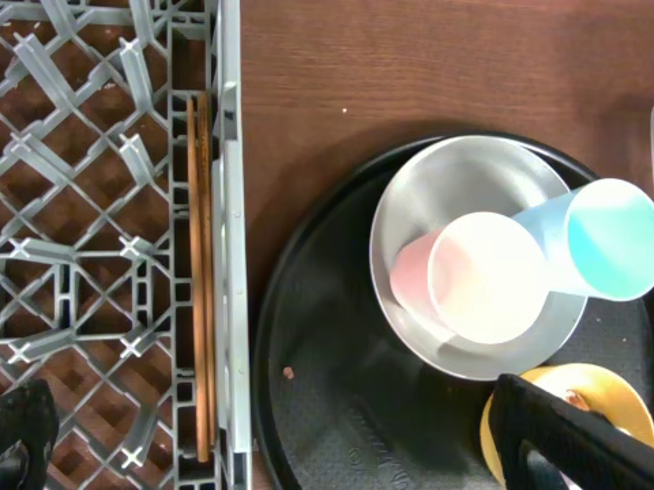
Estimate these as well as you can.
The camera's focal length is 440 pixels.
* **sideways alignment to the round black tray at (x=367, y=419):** 68 mm to the right
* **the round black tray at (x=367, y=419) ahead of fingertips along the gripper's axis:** 168 mm
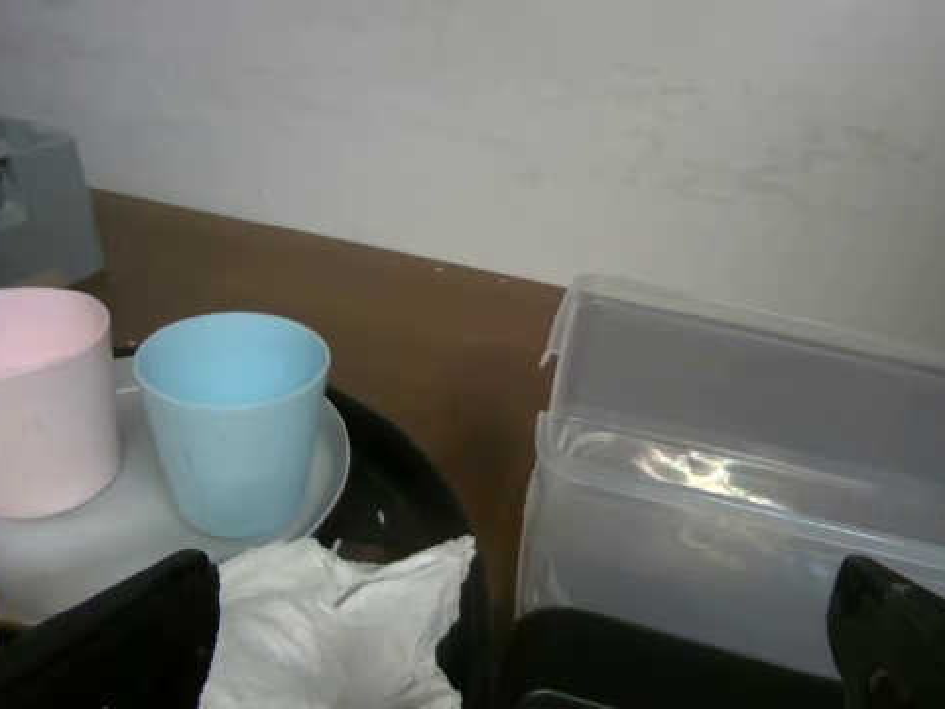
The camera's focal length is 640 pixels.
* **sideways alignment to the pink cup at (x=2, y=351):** 234 mm to the left
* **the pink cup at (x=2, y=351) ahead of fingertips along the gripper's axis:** 185 mm
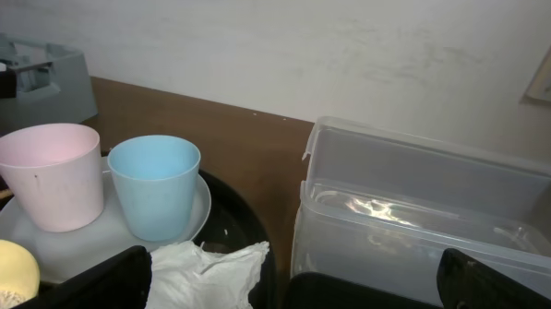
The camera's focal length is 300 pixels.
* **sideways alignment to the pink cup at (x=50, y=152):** 233 mm to the left
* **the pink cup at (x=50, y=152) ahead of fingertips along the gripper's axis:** 185 mm
